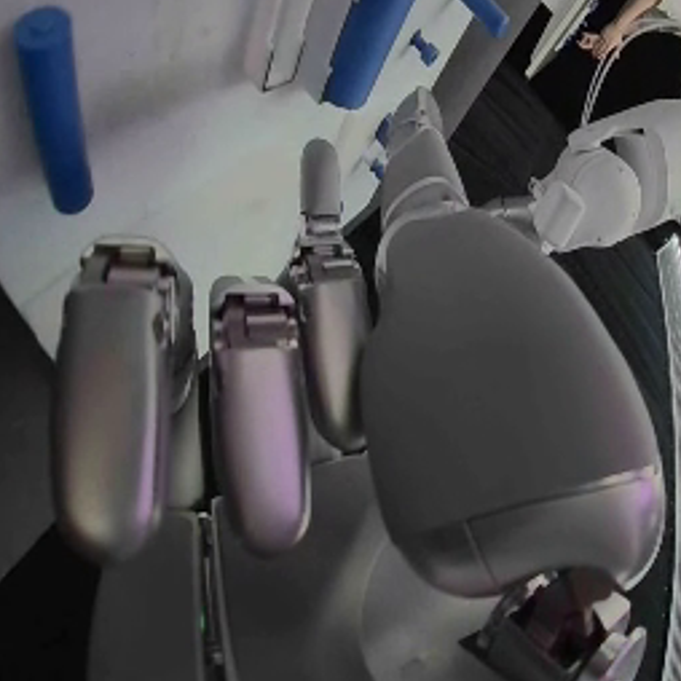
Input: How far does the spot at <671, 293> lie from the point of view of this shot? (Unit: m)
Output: 1.881 meters
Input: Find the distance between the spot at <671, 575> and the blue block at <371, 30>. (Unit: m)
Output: 2.021 meters
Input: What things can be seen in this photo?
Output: A grey robot hand, several blue pieces, a white surface, another pale robotic part, a white cable and part of a person's arm are in view.
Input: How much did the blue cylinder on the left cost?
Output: I can't tell the price of the blue cylinder from the photo.
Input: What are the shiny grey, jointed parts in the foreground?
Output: Robot hand fingers
